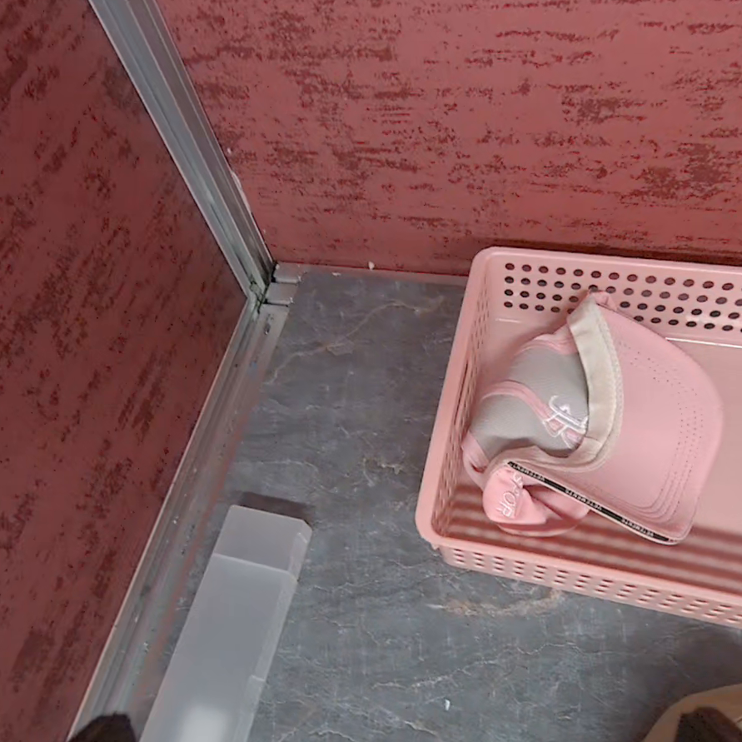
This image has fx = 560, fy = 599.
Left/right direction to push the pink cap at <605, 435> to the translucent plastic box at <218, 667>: left.
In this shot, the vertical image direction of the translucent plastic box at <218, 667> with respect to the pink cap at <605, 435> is down.
